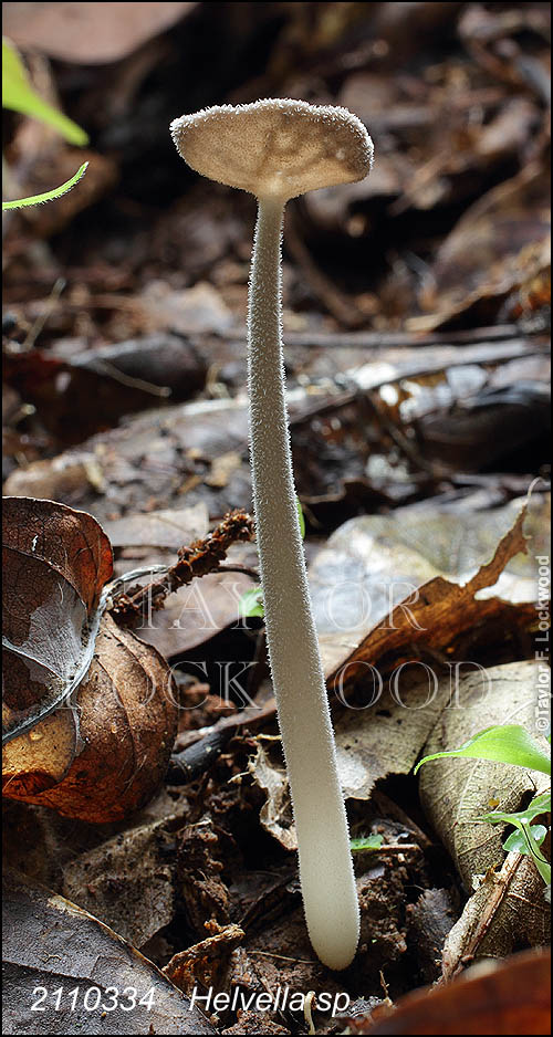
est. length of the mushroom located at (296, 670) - 7 cm
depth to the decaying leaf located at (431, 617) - 13 cm
